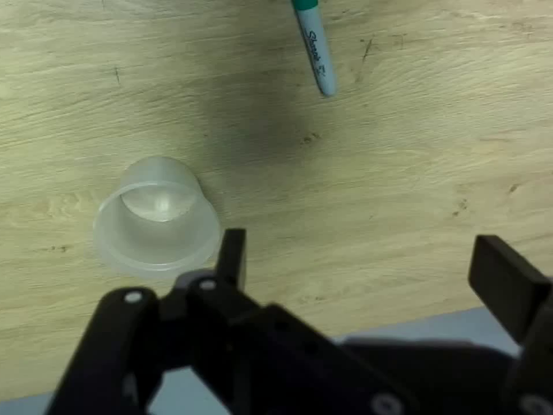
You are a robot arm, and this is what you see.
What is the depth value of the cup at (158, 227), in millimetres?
~481 mm
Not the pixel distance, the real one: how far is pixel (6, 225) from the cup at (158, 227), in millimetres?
~157 mm
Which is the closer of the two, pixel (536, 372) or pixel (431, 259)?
pixel (536, 372)
